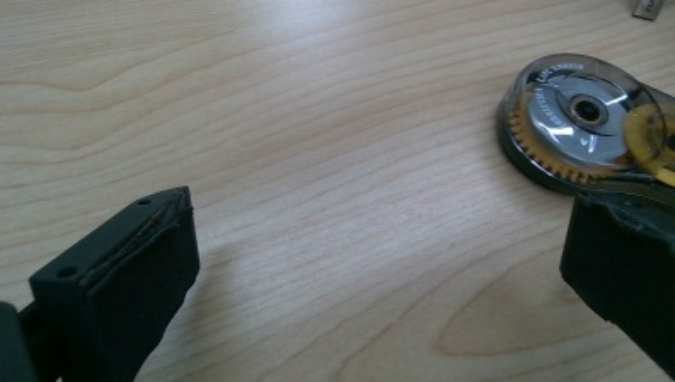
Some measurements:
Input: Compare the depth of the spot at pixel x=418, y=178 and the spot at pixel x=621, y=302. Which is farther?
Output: Looks like the spot at pixel x=418, y=178.
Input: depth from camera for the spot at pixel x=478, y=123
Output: I'd estimate 13.0 cm.
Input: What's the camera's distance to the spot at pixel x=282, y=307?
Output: Somewhere near 9.9 cm.
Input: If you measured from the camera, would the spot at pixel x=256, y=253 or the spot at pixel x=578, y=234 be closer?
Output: It looks like the spot at pixel x=578, y=234 is nearer.
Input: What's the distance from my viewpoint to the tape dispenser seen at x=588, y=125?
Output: It's about 11.3 cm away.
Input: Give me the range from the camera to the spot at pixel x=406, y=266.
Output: It's about 10.5 cm away.
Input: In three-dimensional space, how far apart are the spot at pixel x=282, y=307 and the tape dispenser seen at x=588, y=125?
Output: Somewhere around 10.7 cm.
